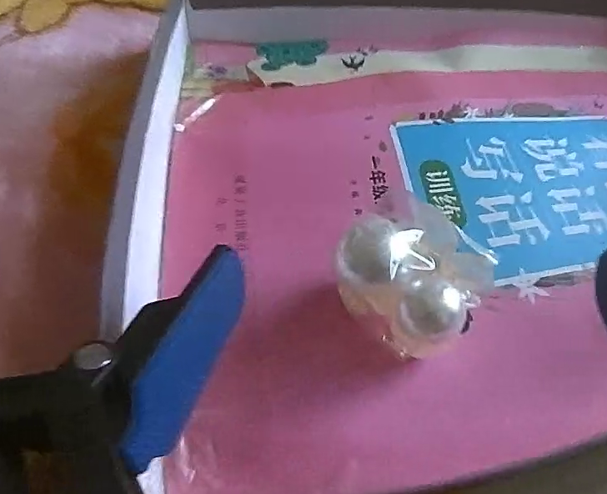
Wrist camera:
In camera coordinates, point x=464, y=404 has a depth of 14.9 centimeters.
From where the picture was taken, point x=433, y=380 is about 15.5 centimeters away.
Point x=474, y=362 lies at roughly 15.7 centimeters from the camera.
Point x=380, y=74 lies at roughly 23.7 centimeters from the camera.
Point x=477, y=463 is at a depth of 13.8 centimeters.
